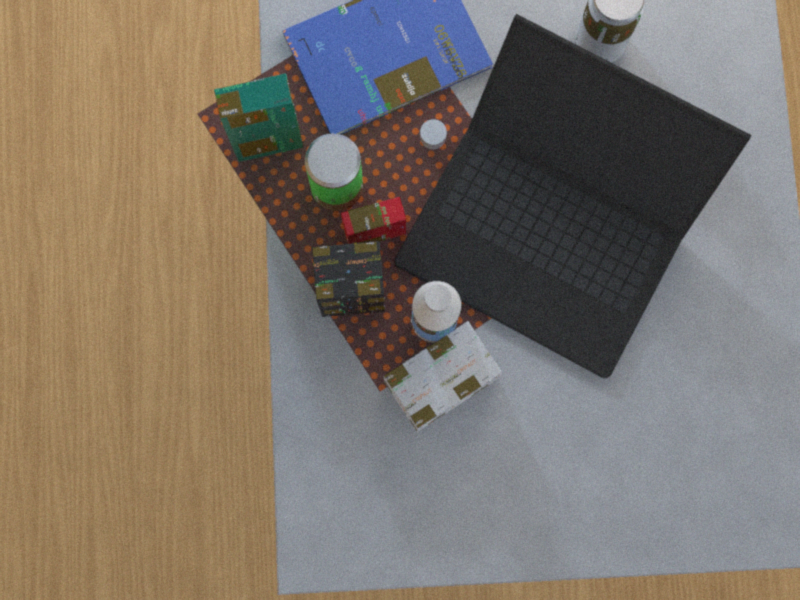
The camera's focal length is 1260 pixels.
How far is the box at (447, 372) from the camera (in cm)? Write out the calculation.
Actual size ≈ 12.3 cm
Opposite edges: (399, 404), (485, 348)
Size in the image = √((485 − 399)² + (404 − 348)²) = 103 px
Depth = focal length × actual size / size in the image = 1260 × 12.3 / 103 = 150.5 cm
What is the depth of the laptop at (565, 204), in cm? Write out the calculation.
Actual size ≈ 34.1 cm
Opposite edges: (504, 324), (633, 74)
Size in the image = √((633 − 504)² + (324 − 74)²) = 281 px
Depth = focal length × actual size / size in the image = 1260 × 34.1 / 281 = 152.9 cm
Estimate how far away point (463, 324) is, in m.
1.509
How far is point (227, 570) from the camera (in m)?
2.370
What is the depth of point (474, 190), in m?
1.590
